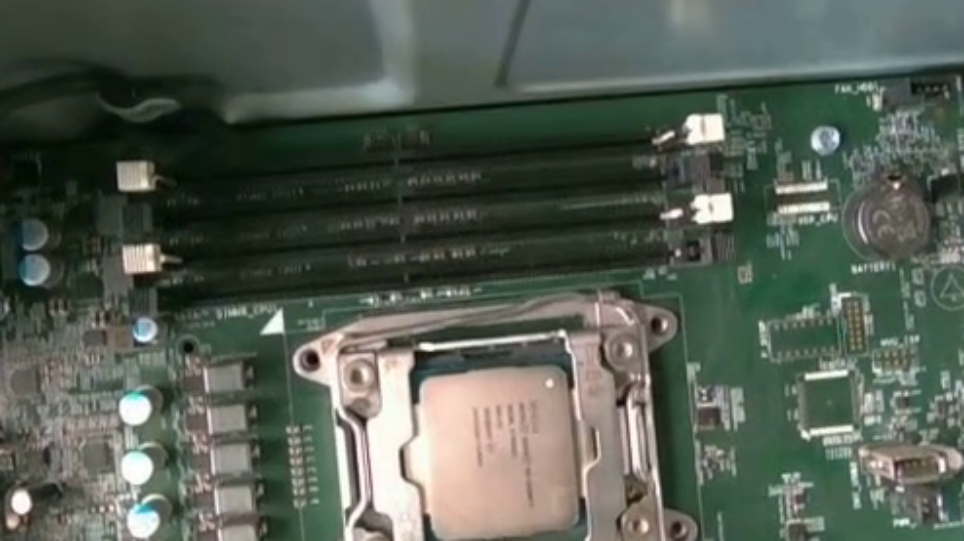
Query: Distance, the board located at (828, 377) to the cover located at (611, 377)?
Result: 0.063 metres
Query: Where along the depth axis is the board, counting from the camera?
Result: 0.213 metres
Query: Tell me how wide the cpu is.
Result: 0.045 metres
